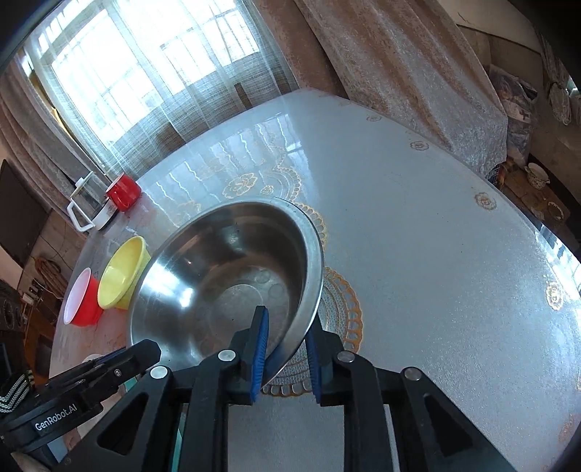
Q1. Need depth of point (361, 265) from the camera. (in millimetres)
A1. 176mm

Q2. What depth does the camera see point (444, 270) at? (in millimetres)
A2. 144mm

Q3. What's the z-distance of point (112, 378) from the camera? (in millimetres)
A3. 91mm

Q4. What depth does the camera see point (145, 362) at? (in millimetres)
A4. 118mm

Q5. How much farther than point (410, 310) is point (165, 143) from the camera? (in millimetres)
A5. 722mm

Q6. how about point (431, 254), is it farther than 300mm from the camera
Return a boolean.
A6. False

